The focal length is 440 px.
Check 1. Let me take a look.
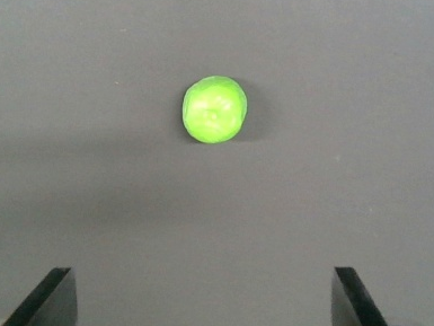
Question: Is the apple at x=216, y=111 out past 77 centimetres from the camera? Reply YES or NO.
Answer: NO

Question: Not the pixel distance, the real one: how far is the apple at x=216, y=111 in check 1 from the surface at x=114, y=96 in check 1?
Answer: Measured in 3D, the distance from the apple at x=216, y=111 in check 1 to the surface at x=114, y=96 in check 1 is 14.0 centimetres.

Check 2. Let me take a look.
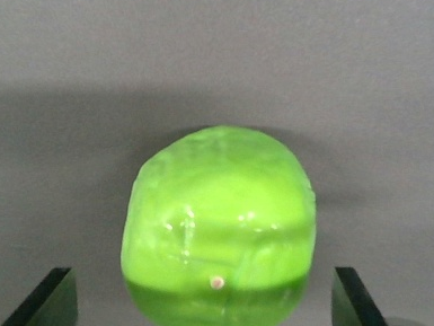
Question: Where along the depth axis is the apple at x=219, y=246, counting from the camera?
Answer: The camera sees the apple at x=219, y=246 at a depth of 13.1 centimetres.

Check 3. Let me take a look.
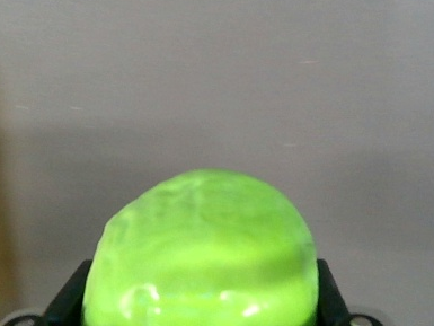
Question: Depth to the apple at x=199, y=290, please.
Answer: The camera depth at the apple at x=199, y=290 is 11.0 centimetres.

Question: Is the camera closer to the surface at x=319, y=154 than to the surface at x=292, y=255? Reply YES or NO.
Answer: NO

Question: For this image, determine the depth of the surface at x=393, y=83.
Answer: From where the picture was taken, the surface at x=393, y=83 is about 31.2 centimetres away.

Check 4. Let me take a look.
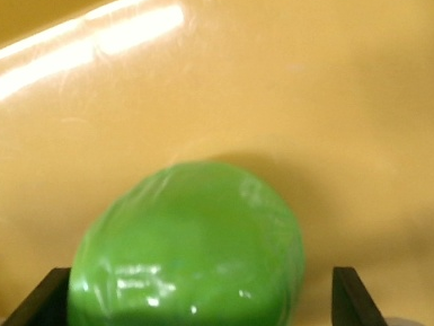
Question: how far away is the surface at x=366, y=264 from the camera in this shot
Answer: Looking through the camera, the surface at x=366, y=264 is about 17.0 centimetres away.

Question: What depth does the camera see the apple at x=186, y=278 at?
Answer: The distance from the camera to the apple at x=186, y=278 is 12.1 centimetres.

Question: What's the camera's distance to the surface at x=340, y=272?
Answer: The range from the camera to the surface at x=340, y=272 is 14.4 centimetres.

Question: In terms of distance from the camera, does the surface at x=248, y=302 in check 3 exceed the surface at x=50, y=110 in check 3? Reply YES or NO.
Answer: NO

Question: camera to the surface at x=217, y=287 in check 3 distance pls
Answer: From the lens, the surface at x=217, y=287 in check 3 is about 11.0 centimetres away.

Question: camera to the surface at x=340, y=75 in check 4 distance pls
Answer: From where the picture was taken, the surface at x=340, y=75 in check 4 is about 15.7 centimetres away.

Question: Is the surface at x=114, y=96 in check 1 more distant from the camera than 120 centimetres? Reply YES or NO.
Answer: NO

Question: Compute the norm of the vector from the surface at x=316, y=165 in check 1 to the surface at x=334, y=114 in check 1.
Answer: The Euclidean distance from the surface at x=316, y=165 in check 1 to the surface at x=334, y=114 in check 1 measures 6.8 centimetres.

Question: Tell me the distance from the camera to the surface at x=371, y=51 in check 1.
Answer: As far as I can tell, the surface at x=371, y=51 in check 1 is 50.8 centimetres from the camera.

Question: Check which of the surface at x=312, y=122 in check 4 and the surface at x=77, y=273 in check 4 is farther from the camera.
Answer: Checking the surface at x=312, y=122 in check 4 against the surface at x=77, y=273 in check 4, the farther from the camera turns out to be the surface at x=312, y=122 in check 4.

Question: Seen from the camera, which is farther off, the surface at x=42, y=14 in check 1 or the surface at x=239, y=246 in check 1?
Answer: For the surface at x=42, y=14 in check 1 versus the surface at x=239, y=246 in check 1, the deeper object is the surface at x=239, y=246 in check 1.

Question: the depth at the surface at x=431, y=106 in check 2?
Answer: The estimated depth of the surface at x=431, y=106 in check 2 from the camera is 18.3 centimetres.

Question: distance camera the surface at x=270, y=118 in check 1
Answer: The surface at x=270, y=118 in check 1 is at a depth of 53.6 centimetres.

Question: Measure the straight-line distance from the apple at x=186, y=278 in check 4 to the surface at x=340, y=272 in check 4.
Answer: The straight-line distance between the apple at x=186, y=278 in check 4 and the surface at x=340, y=272 in check 4 is 5.3 centimetres.

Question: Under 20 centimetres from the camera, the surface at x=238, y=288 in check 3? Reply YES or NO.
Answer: YES

